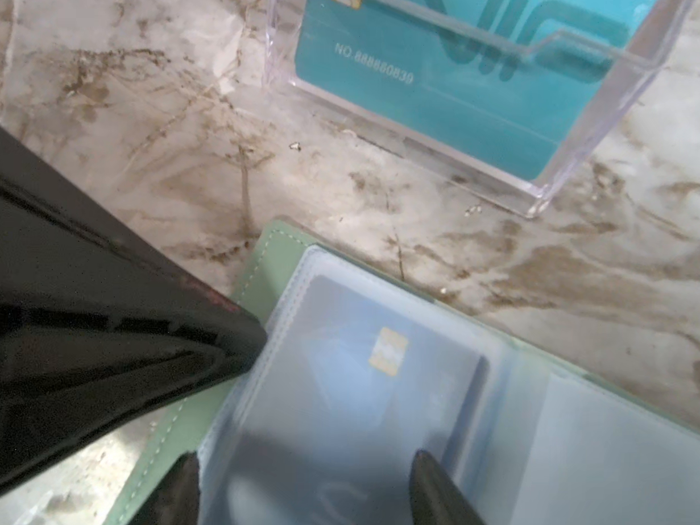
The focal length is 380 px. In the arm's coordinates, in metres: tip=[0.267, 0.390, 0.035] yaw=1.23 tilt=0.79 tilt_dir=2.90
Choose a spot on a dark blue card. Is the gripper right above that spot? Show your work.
Dark blue card: at (357, 390)
Spot straight below the gripper: (302, 469)
Error right in the image ≈ 0.015 m
Error up in the image ≈ 0.018 m
Image right, in the arm's axes = (cos(yaw), sin(yaw)) = (cos(1.23), sin(1.23)) = (0.334, 0.942)
Image up, in the arm's axes = (-sin(yaw), cos(yaw)) = (-0.942, 0.334)
Move = error right × image right + error up × image up = 0.015 × (0.334, 0.942) + 0.018 × (-0.942, 0.334) = (-0.012, 0.020) m
Target = tip + move = (0.267, 0.390) + (-0.012, 0.020) = (0.255, 0.410) m
Distance to move = √((-0.012)² + 0.020²) = 0.023 m
Lined up (within 0.02 m)? 0.023 ≥ 0.02, so no
